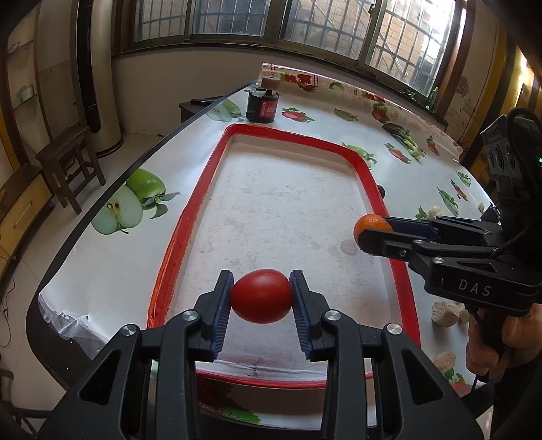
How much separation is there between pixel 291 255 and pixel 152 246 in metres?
0.127

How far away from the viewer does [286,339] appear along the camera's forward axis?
13.8 cm

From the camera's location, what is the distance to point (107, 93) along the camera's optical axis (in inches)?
44.00

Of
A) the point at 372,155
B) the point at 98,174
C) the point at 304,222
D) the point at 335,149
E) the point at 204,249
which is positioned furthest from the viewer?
the point at 98,174

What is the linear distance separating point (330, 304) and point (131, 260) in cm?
17.5

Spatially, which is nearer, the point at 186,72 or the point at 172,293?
the point at 172,293

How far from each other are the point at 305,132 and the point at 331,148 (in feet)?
0.324

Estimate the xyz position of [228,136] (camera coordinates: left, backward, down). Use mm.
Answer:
(45, -271, -119)

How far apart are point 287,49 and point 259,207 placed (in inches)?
54.69

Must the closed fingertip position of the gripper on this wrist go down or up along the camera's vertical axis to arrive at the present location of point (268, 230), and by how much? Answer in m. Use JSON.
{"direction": "up", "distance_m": 0.027}

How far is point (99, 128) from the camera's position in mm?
1227

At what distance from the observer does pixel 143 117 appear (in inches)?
59.76

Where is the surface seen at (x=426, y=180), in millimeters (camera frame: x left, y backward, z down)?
(-384, -364, -95)

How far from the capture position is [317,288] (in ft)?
0.553

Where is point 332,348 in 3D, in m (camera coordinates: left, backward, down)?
(-0.026, -0.063, 0.047)

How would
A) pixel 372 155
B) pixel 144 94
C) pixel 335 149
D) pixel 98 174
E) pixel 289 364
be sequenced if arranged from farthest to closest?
pixel 144 94 > pixel 98 174 > pixel 372 155 > pixel 335 149 > pixel 289 364

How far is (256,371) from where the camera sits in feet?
0.391

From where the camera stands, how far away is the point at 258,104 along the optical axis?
1.116 feet

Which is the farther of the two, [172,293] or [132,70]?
[132,70]

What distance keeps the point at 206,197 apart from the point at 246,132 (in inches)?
5.32

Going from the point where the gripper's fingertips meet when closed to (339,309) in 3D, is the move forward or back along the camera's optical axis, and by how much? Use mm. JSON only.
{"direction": "forward", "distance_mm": 28}

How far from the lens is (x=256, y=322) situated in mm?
101

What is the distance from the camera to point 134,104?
1.411m

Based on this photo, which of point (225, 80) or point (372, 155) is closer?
point (372, 155)

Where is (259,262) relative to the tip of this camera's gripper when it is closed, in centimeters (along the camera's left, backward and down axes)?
(0.1, -4.7, 0.0)

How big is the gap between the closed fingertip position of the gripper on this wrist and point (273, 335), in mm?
51

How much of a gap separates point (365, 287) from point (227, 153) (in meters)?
0.237
